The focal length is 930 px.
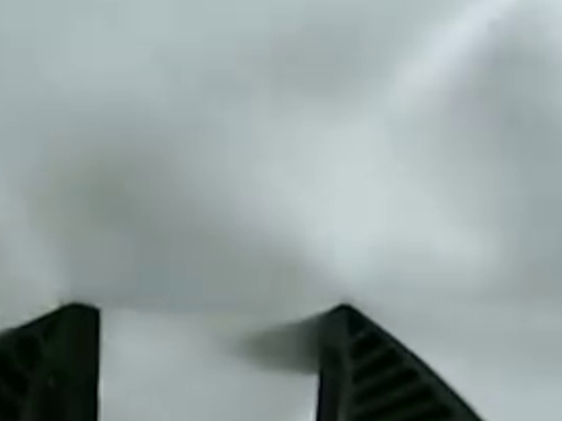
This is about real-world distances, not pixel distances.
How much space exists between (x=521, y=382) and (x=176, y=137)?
0.070m

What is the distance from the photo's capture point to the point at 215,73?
115mm

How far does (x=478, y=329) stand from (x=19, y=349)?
6.9 cm

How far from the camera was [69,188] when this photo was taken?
121mm

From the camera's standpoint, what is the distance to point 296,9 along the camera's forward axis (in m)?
0.113

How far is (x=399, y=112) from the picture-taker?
0.410 feet

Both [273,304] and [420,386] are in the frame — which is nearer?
[420,386]

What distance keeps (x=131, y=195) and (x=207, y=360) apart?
0.032 m

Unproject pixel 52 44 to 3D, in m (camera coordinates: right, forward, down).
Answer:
(-0.027, 0.110, -0.020)

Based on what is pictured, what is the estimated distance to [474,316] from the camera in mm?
145

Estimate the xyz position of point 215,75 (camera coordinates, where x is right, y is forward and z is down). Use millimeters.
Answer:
(-8, 116, -17)

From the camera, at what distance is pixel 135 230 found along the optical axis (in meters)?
0.126

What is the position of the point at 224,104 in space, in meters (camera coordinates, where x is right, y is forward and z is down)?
(-0.007, 0.118, -0.013)

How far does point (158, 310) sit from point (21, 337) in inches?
0.88

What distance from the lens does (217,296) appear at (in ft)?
0.443

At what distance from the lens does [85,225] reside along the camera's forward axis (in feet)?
0.410

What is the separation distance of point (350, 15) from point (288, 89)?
0.012 m

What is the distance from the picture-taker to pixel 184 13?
111mm

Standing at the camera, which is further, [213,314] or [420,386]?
[213,314]
